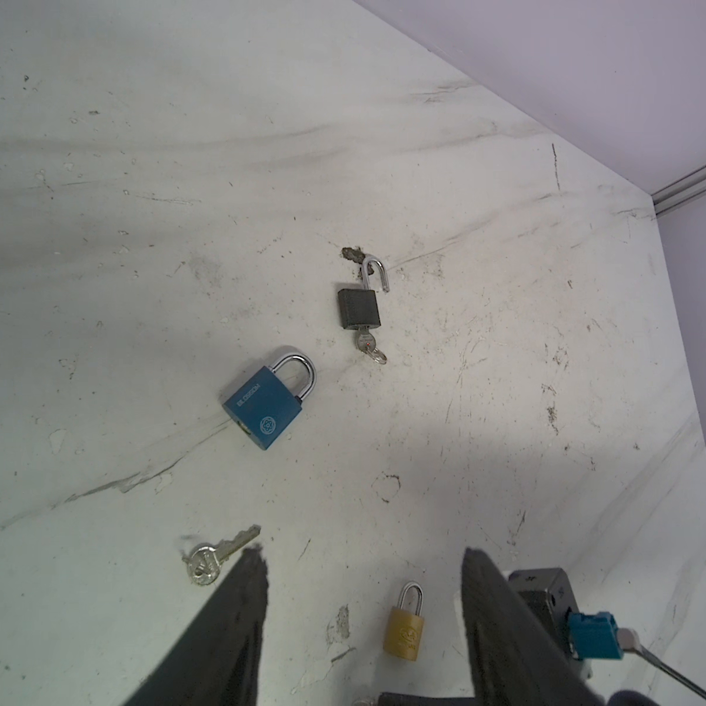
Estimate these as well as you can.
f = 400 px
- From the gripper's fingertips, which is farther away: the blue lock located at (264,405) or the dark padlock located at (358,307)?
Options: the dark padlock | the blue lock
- the dark padlock
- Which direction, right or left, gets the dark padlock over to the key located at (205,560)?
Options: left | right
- left
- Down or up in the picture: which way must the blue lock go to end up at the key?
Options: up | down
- down
